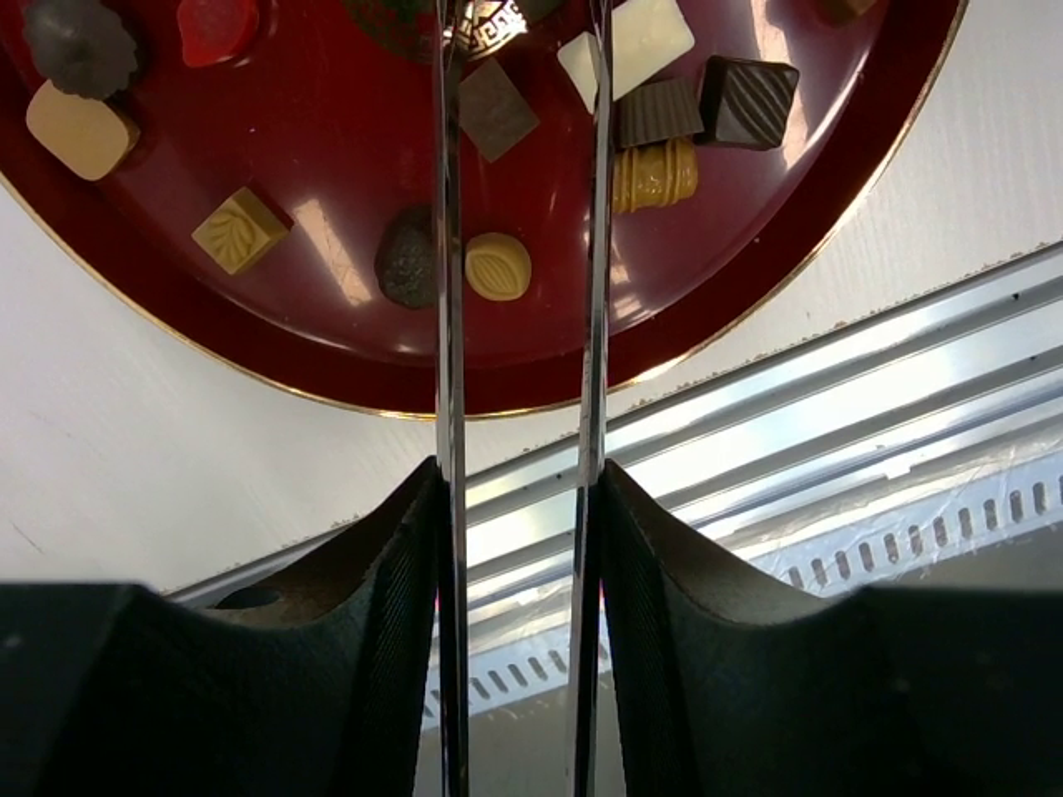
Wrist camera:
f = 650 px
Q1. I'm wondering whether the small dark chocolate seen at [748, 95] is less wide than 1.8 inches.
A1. yes

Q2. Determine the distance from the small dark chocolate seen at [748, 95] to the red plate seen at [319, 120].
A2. 5.4 inches

